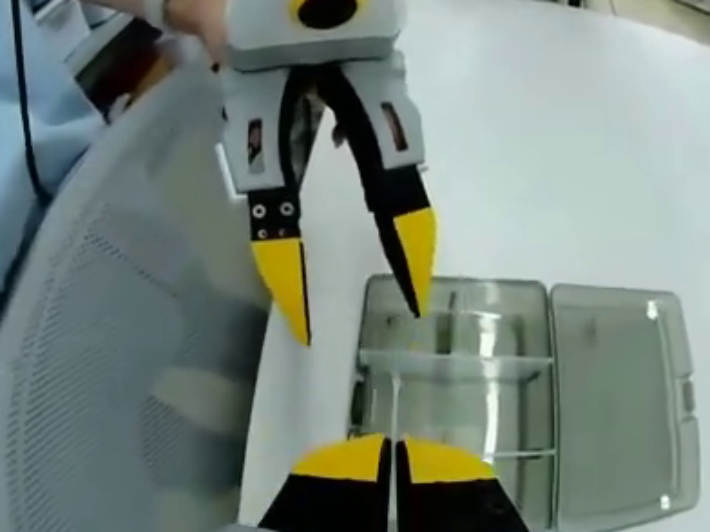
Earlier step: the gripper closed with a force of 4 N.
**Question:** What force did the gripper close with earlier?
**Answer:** The gripper closed with a force of 4 N.

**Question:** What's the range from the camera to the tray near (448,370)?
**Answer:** 247 mm

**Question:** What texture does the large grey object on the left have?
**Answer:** It has rows of small holes or dots across its surface.

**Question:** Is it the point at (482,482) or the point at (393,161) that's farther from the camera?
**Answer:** The point at (393,161)

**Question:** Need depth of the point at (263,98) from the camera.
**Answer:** 156 mm

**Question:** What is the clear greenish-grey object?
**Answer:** It is an open plastic box with compartments and a hinged lid.

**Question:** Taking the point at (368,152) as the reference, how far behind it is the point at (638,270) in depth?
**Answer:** 79 mm

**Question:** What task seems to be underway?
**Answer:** Handling a compartment box

